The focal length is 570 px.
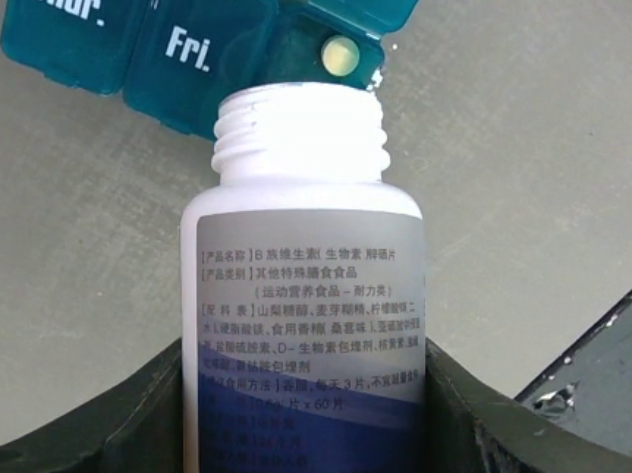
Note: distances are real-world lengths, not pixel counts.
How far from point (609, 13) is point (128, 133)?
0.470 feet

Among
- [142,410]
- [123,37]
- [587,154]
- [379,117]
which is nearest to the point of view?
[142,410]

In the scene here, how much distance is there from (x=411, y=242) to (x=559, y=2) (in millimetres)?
101

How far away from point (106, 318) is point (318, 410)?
13.0cm

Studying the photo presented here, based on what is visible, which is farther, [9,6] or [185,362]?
[9,6]

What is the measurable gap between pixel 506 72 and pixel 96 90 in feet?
0.380

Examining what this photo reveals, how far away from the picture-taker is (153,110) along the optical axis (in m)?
0.144

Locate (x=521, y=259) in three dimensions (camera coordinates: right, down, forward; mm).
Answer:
(73, 9, 206)

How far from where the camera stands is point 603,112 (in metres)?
0.183

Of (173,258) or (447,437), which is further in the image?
(173,258)

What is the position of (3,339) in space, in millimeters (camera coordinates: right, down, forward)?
(-113, 37, 201)

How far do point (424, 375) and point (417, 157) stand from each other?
0.086 metres

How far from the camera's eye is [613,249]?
20.8 cm

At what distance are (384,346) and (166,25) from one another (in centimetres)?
9.0

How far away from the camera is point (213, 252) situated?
10.3 centimetres

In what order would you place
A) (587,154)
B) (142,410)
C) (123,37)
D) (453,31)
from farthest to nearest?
(587,154)
(453,31)
(123,37)
(142,410)

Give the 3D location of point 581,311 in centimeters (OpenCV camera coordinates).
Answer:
(10.2, 2.9, 22.0)

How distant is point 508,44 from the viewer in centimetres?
17.0

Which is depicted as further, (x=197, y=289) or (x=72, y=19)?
(x=72, y=19)

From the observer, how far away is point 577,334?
0.226 m

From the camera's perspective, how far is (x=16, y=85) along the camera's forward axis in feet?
0.529

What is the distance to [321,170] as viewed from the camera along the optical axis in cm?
10.6

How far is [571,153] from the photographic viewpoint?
18.8 centimetres
